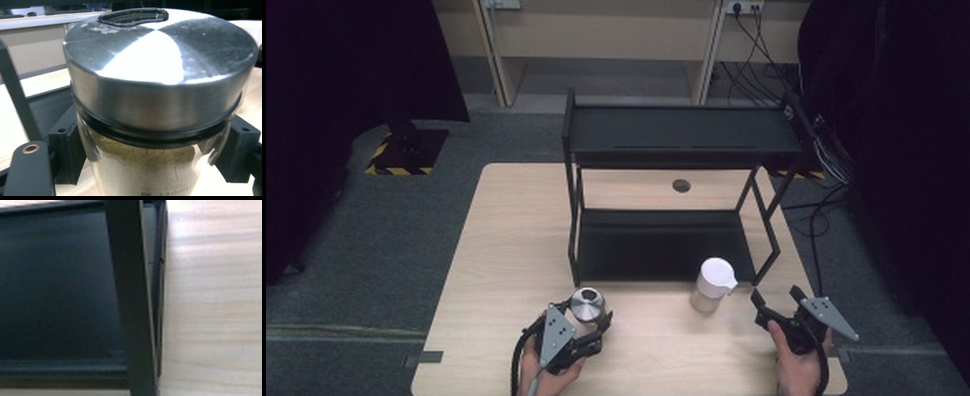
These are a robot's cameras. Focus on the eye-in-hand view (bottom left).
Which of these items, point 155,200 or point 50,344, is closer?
point 50,344

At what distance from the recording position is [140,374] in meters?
0.104

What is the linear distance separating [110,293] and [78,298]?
0.039 feet

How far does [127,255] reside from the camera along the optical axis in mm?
85

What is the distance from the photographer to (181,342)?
0.443ft

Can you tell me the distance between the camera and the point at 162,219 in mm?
196

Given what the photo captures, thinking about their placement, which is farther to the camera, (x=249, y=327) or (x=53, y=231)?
(x=53, y=231)

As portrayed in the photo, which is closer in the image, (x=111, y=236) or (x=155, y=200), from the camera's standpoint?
(x=111, y=236)

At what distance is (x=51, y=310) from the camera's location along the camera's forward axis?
144 millimetres

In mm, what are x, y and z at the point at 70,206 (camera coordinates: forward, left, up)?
(223, 33, 50)

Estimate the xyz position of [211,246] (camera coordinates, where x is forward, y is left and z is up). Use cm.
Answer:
(18.9, -3.6, 2.3)

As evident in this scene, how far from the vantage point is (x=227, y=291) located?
0.157m

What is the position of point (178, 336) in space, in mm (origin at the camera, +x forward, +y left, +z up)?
(138, -15, -13)

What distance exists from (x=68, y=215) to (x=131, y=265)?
0.461 feet

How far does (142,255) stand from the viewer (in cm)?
8.4

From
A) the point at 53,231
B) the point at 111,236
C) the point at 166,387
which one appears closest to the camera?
the point at 111,236

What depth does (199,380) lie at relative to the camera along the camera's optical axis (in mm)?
120

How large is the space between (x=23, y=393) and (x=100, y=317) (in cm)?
3.5

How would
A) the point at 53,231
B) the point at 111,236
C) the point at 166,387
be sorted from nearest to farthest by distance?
the point at 111,236 < the point at 166,387 < the point at 53,231

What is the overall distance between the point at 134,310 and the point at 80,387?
0.040 m

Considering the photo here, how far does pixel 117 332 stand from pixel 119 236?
0.052 metres

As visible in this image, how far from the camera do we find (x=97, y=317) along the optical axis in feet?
0.452

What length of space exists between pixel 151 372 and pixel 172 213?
13.8 cm
